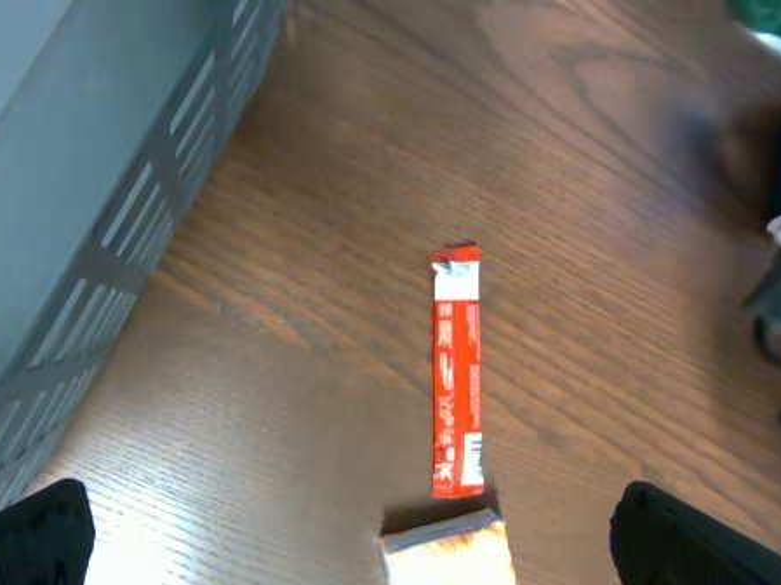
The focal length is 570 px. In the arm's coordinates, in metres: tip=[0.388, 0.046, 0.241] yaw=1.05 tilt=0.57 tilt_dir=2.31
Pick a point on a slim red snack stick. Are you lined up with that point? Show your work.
Slim red snack stick: pixel (456, 262)
Where the gripper would land: (263, 402)
Error right in the image: about 0.119 m
Error up in the image: about 0.089 m
Image right, in the arm's axes = (cos(yaw), sin(yaw)) = (cos(1.05), sin(1.05)) = (0.498, 0.867)
Image up, in the arm's axes = (-sin(yaw), cos(yaw)) = (-0.867, 0.498)
Move = error right * image right + error up * image up = 0.119 * (0.498, 0.867) + 0.089 * (-0.867, 0.498) = (-0.018, 0.147) m
Target = tip + move = (0.388, 0.046) + (-0.018, 0.147) = (0.370, 0.193) m
Length of the move = sqrt((-0.018)^2 + 0.147^2) = 0.148 m
Lined up (within 0.02 m)? 0.148 >= 0.02, so no
